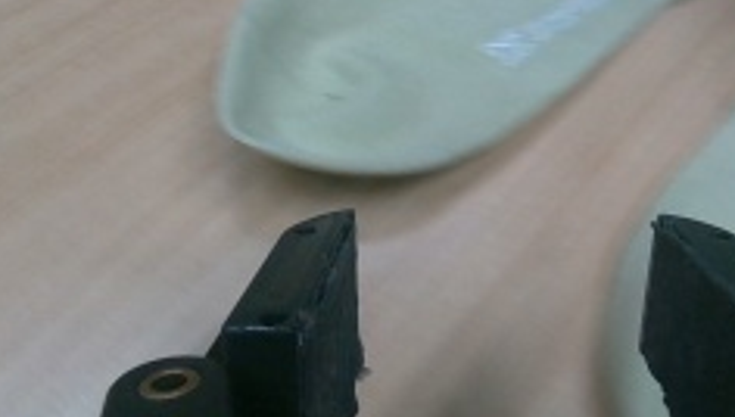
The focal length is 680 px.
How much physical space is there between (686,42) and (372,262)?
0.116m

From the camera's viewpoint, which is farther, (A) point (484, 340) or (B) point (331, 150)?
(B) point (331, 150)

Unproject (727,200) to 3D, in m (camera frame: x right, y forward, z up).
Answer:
(0.093, 0.165, 0.002)

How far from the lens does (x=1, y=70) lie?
184 mm

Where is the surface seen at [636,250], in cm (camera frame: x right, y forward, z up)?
(6.6, 15.9, -1.0)

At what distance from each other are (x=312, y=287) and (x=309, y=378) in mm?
11

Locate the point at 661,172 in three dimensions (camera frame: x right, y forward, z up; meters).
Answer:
(0.077, 0.170, 0.009)

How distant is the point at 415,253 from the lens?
159 mm

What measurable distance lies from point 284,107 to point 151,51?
0.040 m

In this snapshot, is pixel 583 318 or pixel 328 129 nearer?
pixel 583 318

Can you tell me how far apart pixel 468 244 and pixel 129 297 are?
7.7cm

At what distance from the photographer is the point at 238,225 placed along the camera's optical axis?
16.3cm

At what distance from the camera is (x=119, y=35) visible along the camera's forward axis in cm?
19.0

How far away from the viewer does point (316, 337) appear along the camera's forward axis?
0.248 ft

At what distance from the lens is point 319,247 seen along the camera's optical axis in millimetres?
91

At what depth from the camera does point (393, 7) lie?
197mm

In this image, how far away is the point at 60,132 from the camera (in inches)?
6.89

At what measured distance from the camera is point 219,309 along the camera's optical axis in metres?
0.153

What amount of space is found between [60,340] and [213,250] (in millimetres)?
36

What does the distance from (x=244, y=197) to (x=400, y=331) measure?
0.164 feet

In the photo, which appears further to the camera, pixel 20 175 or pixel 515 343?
pixel 20 175
